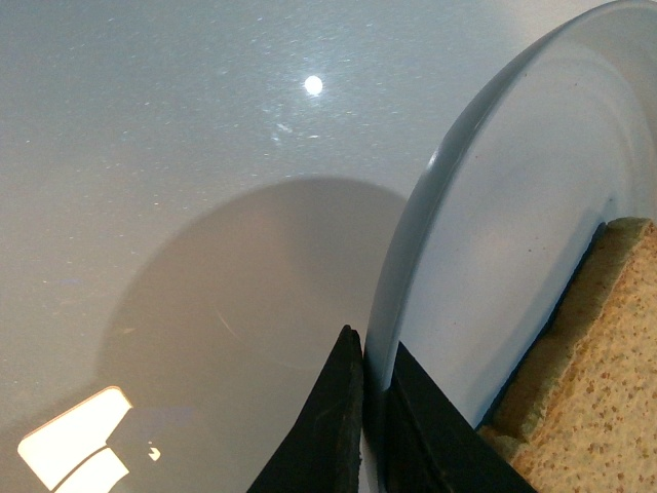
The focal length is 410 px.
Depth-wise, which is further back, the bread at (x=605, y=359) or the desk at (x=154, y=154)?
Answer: the desk
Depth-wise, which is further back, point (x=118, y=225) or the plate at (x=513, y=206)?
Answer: point (x=118, y=225)
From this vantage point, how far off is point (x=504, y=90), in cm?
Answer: ~8.6 centimetres
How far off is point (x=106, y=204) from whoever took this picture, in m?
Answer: ~0.196 metres
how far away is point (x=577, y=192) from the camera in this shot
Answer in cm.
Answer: ~14.8 centimetres
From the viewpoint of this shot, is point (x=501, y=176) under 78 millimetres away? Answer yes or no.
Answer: no
